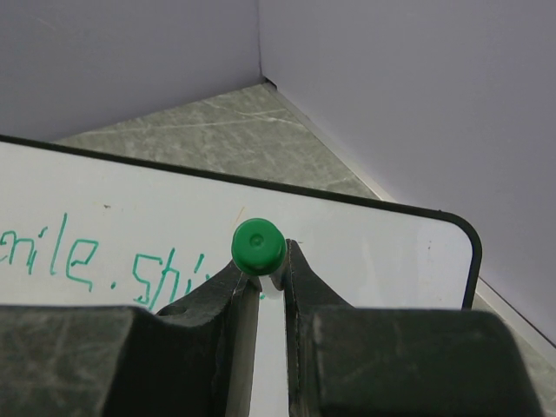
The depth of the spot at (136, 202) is 266 millimetres.
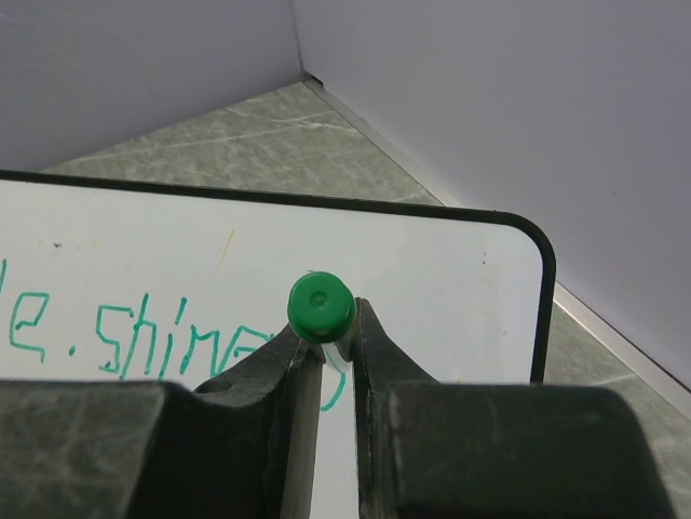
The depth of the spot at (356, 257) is 212 millimetres.
